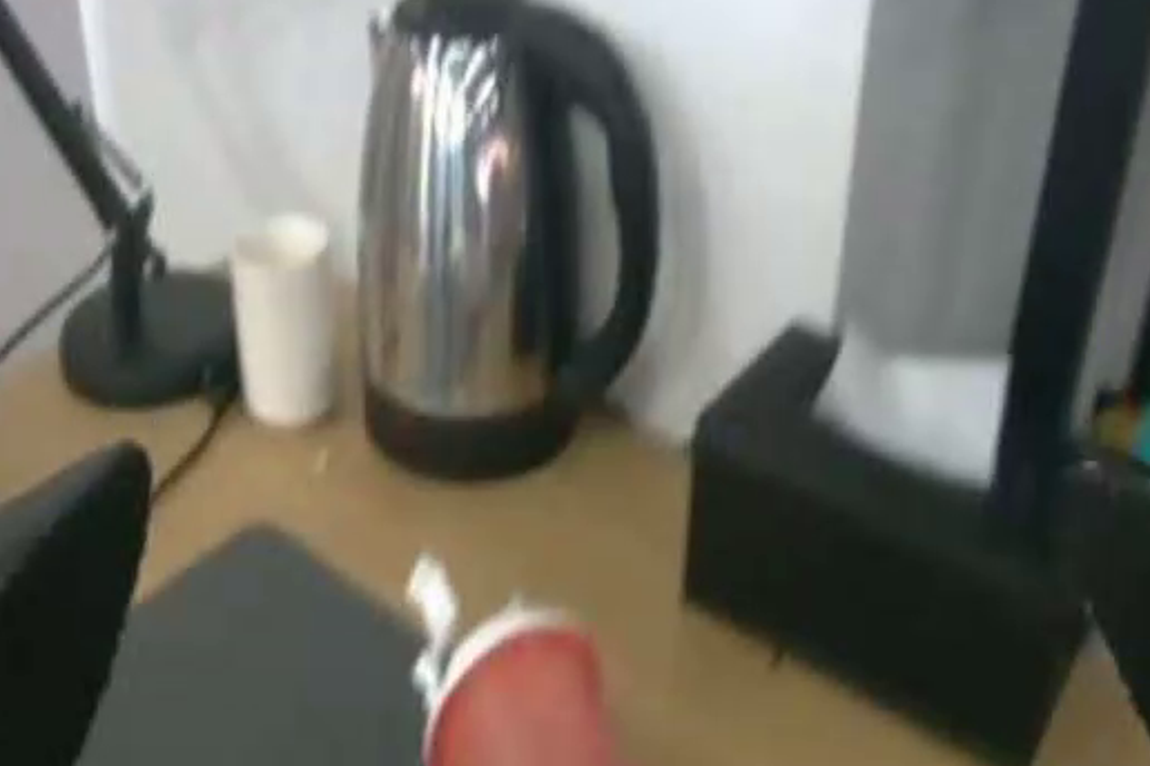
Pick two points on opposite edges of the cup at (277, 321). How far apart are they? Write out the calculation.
Real size ≈ 6.6 cm
Opposite edges: (237, 324), (333, 317)
Size in pixels = sqrt((333 - 237)^2 + (324 - 317)^2) = 96 px
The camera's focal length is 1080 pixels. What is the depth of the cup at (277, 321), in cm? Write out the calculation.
Depth = focal length * real size / size in pixels = 1080 * 6.6 / 96 = 74.2 cm
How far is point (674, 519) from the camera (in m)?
0.695
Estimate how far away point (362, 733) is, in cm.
55.8
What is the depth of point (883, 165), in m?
0.647
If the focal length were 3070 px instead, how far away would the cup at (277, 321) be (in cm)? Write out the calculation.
Depth = focal length * real size / size in pixels = 3070 * 6.6 / 96 = 211.1 cm
